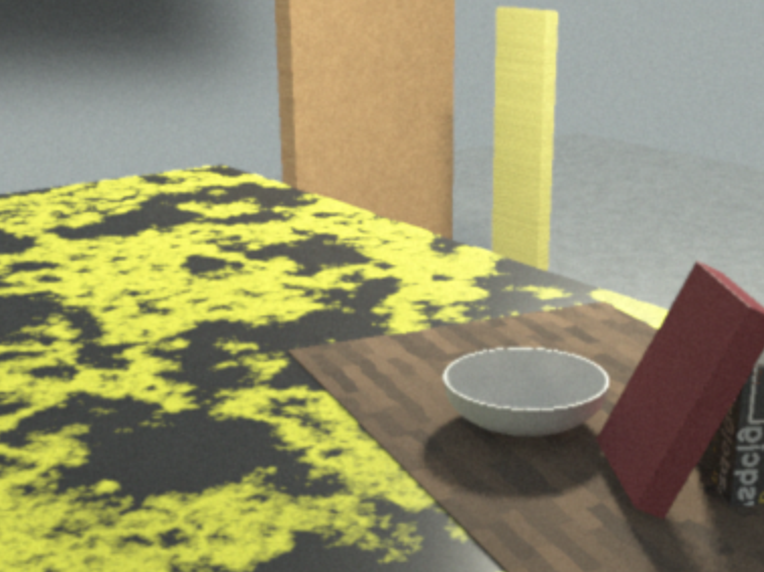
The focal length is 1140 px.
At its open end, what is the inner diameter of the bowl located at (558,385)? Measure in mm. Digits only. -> 109
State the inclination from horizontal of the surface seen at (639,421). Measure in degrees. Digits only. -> 64
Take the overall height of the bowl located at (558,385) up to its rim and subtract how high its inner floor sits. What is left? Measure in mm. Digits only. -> 29
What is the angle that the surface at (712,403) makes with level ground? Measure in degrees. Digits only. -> 90
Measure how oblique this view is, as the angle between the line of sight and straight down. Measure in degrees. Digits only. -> 72
